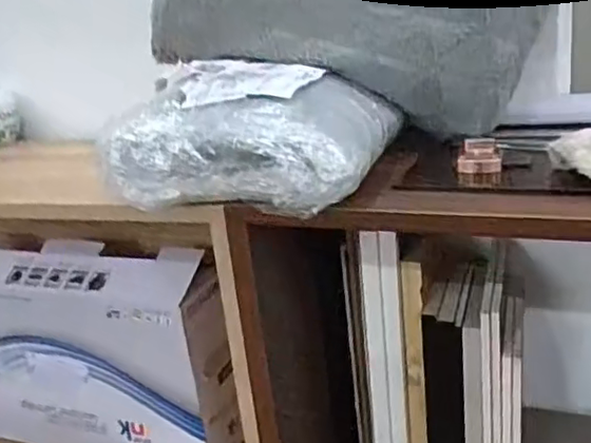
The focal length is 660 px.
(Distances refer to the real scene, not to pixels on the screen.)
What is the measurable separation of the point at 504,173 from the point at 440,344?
7.63 inches

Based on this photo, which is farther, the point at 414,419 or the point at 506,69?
the point at 414,419

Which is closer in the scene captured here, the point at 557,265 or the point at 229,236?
the point at 229,236

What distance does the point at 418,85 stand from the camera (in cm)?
61.8

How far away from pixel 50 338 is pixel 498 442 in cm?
63.6

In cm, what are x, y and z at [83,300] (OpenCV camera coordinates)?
(-29.1, 10.8, 90.1)

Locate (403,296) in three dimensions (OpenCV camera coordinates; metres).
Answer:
(0.110, 0.077, 0.676)

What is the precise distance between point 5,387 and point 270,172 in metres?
0.698

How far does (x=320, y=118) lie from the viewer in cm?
51.7

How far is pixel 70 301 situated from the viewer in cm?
91.4

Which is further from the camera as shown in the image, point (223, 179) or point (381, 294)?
point (381, 294)

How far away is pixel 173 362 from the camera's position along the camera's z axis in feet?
2.816

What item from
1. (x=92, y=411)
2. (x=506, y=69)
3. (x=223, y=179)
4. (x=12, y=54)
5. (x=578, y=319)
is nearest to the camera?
(x=223, y=179)

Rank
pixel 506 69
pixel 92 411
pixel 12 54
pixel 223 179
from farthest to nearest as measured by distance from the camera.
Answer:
1. pixel 12 54
2. pixel 92 411
3. pixel 506 69
4. pixel 223 179

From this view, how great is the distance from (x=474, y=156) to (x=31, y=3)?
1.189 metres

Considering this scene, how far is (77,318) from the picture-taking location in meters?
0.912

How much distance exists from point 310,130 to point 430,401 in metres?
0.350

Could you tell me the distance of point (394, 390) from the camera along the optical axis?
723 millimetres

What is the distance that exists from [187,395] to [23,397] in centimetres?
27.4

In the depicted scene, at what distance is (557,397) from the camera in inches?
32.72

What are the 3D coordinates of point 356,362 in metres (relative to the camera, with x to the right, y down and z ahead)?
(0.067, 0.157, 0.735)

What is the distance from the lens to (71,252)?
2.932ft

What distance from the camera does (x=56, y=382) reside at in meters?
0.947
